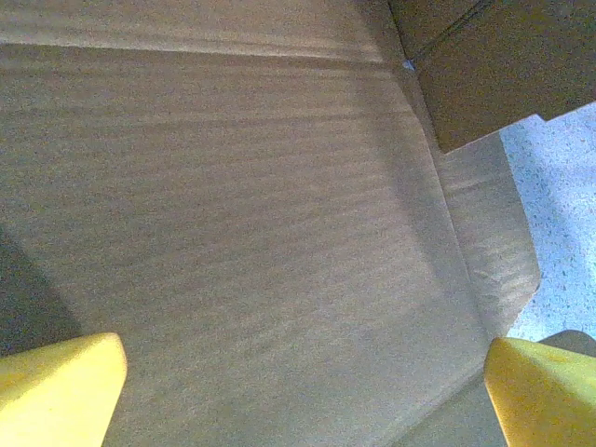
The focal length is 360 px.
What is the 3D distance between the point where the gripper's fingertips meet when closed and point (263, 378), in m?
0.035

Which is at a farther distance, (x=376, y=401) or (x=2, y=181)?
(x=376, y=401)

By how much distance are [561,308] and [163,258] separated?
24.4 cm

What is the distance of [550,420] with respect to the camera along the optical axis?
0.228 feet

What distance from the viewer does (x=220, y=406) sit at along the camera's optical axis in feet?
0.366

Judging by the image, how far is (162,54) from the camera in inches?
4.90

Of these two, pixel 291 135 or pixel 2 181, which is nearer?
pixel 2 181

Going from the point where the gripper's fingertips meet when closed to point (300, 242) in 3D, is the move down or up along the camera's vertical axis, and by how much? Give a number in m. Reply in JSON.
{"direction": "up", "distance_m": 0.027}

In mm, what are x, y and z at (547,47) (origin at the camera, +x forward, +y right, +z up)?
(148, 103, 73)

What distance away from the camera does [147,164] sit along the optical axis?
0.376 feet

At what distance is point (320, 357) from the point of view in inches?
5.24

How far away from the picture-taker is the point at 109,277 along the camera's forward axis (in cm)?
10.3

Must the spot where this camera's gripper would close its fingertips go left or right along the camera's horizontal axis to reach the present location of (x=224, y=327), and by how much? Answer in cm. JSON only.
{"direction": "left", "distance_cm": 2.5}

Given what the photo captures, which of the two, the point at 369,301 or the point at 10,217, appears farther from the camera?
the point at 369,301

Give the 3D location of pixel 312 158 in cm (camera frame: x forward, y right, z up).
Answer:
(14.9, 0.6, 2.6)

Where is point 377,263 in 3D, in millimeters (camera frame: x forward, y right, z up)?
(156, 34, -17)

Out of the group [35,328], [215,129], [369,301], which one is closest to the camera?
[35,328]

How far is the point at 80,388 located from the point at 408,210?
0.472ft

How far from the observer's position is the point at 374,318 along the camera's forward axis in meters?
0.149

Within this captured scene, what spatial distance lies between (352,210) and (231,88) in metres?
0.069

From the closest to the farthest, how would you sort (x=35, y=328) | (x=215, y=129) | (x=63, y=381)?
1. (x=63, y=381)
2. (x=35, y=328)
3. (x=215, y=129)

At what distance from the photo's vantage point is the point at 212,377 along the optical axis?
0.368ft

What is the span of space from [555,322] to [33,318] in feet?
0.870

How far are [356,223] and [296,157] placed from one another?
3.8cm

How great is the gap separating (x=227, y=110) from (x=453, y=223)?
0.419ft

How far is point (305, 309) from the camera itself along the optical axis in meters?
0.134

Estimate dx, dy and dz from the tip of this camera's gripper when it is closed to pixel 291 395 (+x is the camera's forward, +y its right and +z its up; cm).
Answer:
(3.1, -0.4, -2.5)
